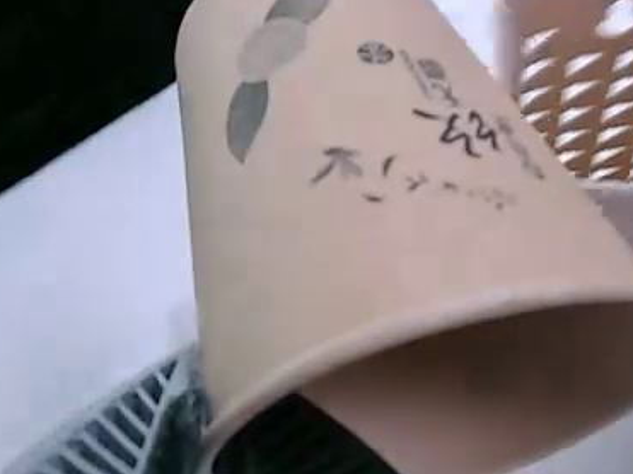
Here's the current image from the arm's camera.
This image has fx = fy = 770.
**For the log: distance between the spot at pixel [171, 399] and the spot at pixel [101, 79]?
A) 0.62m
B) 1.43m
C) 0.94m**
A

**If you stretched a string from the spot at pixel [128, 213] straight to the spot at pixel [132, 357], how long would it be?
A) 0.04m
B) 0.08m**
B

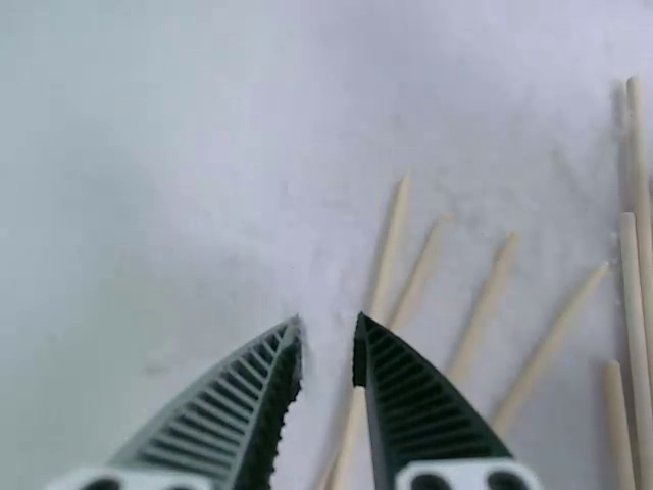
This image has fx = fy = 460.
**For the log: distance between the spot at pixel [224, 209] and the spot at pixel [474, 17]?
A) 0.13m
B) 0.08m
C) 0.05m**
A

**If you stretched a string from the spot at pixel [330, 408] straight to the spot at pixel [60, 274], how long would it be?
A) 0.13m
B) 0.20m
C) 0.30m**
A

